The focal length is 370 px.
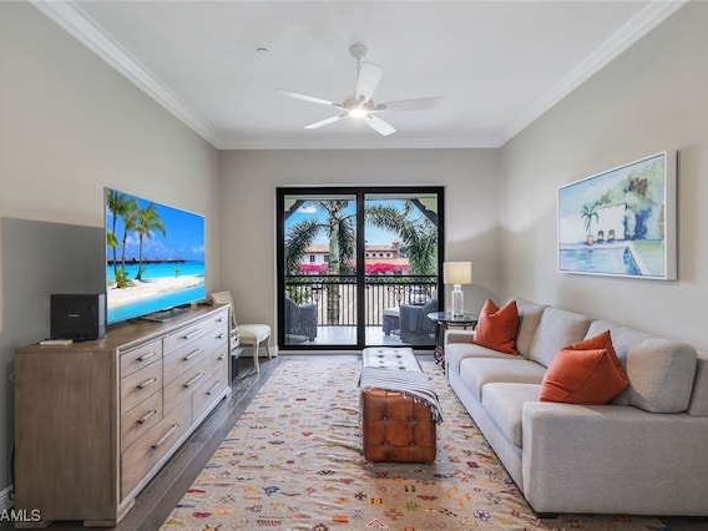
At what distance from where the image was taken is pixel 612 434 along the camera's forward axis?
1.87 meters

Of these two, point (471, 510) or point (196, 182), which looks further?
point (196, 182)

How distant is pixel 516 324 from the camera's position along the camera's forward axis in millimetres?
3478

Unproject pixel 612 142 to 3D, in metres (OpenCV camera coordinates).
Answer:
(1.93, -0.92, 2.76)

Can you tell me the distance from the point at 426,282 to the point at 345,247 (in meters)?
1.25

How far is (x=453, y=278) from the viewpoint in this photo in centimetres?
441

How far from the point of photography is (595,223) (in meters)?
2.90

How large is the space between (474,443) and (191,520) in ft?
6.20

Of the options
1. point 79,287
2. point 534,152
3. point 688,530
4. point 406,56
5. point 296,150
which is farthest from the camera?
point 296,150

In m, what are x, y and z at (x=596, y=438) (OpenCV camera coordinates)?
(1.23, 0.88, 1.87)

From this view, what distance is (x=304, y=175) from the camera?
5.04 m

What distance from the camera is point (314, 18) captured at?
2412 mm

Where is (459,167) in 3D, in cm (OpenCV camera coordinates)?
(144, -134, 504)

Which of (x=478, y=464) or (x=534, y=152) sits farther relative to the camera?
(x=534, y=152)

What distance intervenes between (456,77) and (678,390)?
2.77 meters

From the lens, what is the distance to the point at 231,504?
80.5 inches

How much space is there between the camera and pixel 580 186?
3.10 metres

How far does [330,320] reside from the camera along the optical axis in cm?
530

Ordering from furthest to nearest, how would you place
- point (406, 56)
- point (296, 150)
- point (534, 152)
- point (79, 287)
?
point (296, 150)
point (534, 152)
point (406, 56)
point (79, 287)

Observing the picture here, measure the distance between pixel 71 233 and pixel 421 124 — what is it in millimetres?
3634

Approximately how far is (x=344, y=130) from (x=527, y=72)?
2.11 meters

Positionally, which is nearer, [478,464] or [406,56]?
[478,464]

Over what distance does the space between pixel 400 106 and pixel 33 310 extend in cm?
280
